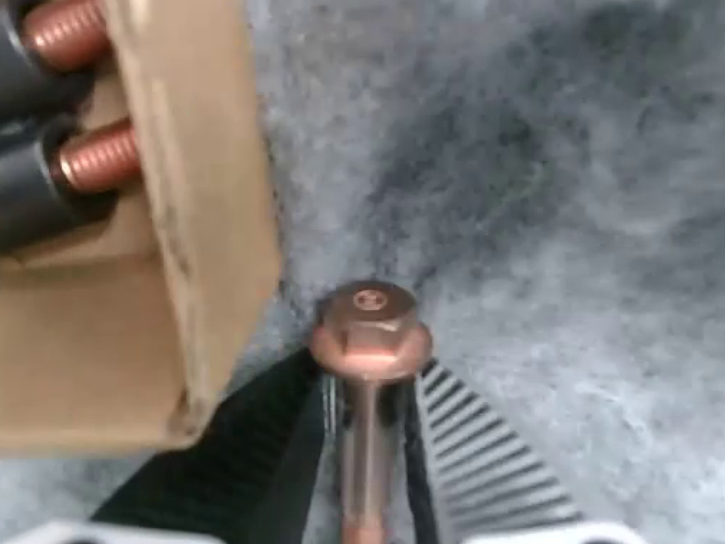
(1) how far away is the spot at pixel [592, 432] from the camera in this shot
Options: 129 mm | 270 mm | 565 mm
Solution: 129 mm
(2) Which has the lower depth value, the spot at pixel [249, 520] or the spot at pixel [641, 346]?
Options: the spot at pixel [249, 520] | the spot at pixel [641, 346]
Solution: the spot at pixel [249, 520]
(3) Please determine how far apart the spot at pixel [592, 432] and the spot at pixel [659, 345] are.
Solution: 23 mm
(4) What depth would a depth sensor at the camera report for the spot at pixel [547, 366]?
Options: 73 mm | 212 mm | 124 mm
Solution: 124 mm
(5) Kindly provide the distance between the spot at pixel [641, 346] and the spot at pixel [388, 109].
Options: 64 mm | 38 mm | 13 mm | 22 mm
Solution: 64 mm
